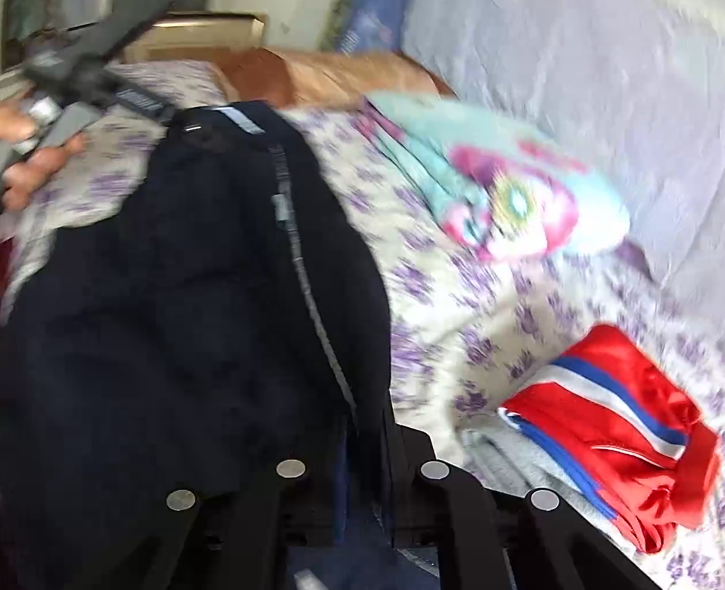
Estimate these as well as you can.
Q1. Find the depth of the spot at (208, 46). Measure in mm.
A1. 1133 mm

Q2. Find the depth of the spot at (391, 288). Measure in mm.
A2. 389 mm

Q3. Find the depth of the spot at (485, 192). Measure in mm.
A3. 457 mm

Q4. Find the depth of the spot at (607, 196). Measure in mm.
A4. 581 mm

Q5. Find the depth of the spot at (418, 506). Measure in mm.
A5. 63 mm

